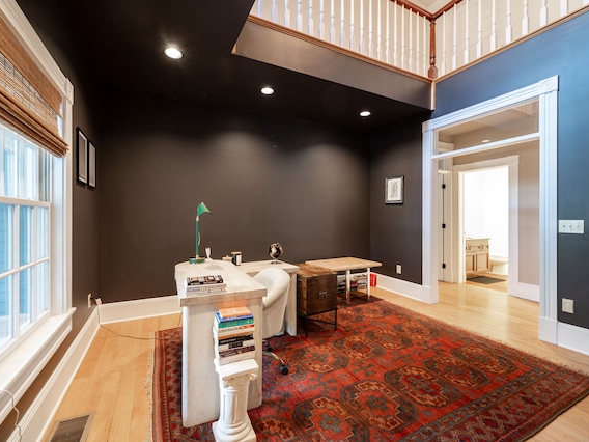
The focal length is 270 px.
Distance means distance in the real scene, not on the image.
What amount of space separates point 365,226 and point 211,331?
3.60 metres

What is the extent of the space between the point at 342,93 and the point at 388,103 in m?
0.67

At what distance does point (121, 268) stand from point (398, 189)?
12.5ft

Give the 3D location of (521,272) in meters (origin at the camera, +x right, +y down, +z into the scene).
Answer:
(3.33, 0.76, 4.07)

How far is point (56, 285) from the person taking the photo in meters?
1.76

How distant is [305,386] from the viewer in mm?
1849

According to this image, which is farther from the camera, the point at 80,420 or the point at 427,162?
the point at 427,162

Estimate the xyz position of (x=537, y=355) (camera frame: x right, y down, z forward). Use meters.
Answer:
(2.05, 1.13, 2.34)

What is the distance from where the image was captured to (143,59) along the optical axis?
2397mm

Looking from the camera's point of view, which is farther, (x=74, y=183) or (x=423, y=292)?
(x=423, y=292)

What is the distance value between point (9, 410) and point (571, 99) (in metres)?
4.32

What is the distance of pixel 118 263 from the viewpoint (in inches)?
114

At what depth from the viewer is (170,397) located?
1.71m

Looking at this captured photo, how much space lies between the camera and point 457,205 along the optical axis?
4959mm

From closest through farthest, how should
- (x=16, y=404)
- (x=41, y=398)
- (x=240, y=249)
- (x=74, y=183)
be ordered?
(x=16, y=404)
(x=41, y=398)
(x=74, y=183)
(x=240, y=249)

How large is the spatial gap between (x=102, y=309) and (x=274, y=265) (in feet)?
6.16

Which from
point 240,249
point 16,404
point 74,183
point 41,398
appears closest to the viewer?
point 16,404

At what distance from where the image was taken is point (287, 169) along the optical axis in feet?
12.9

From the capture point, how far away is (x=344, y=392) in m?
1.80

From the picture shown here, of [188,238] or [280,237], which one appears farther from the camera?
[280,237]

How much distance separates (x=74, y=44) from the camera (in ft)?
6.69

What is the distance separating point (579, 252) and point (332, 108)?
114 inches

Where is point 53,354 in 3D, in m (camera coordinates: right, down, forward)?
(-1.43, 0.79, 1.56)
